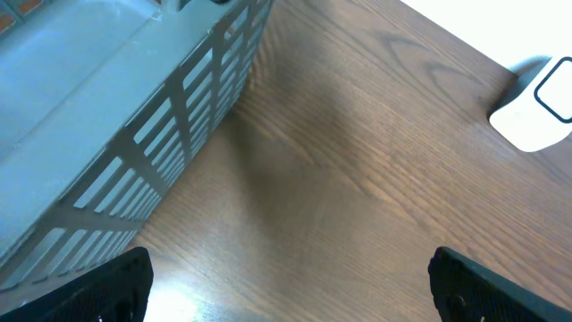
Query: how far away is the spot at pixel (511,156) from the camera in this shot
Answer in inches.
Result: About 18.0 inches from the camera.
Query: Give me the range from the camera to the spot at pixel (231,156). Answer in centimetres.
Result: Close to 36.6 centimetres.
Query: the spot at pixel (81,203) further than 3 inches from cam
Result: Yes.
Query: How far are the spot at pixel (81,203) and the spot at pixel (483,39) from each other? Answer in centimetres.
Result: Somewhere around 60.9 centimetres.
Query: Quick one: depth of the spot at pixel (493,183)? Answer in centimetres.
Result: Roughly 43.7 centimetres.
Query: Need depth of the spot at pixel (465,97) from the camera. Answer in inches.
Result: That's 18.6 inches.
